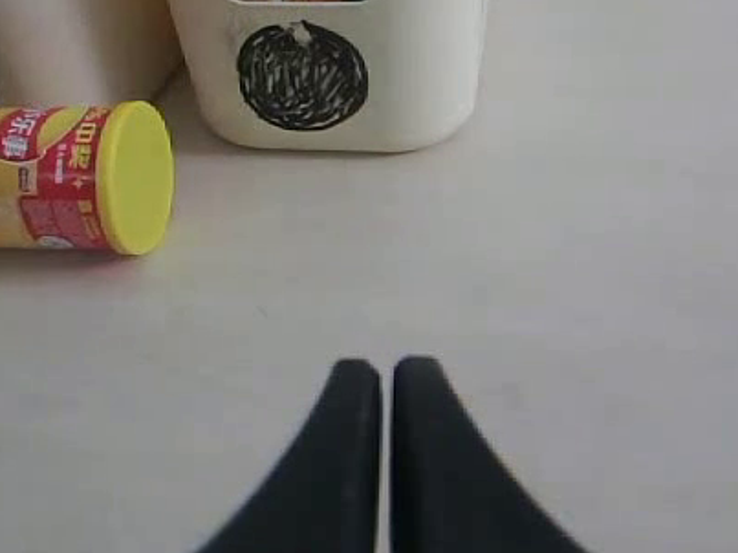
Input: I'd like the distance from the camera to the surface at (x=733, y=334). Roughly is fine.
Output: 36 cm
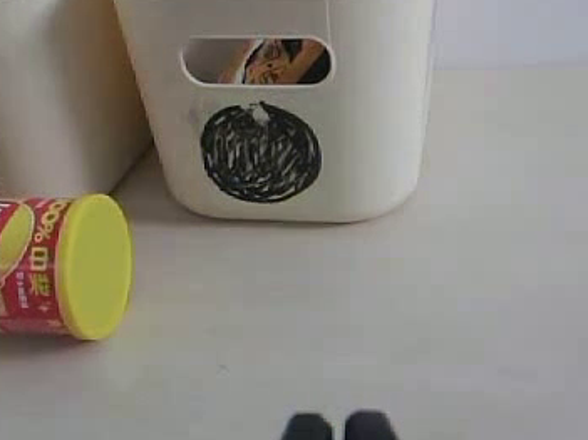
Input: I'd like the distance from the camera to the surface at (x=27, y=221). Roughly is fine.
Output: 39 cm
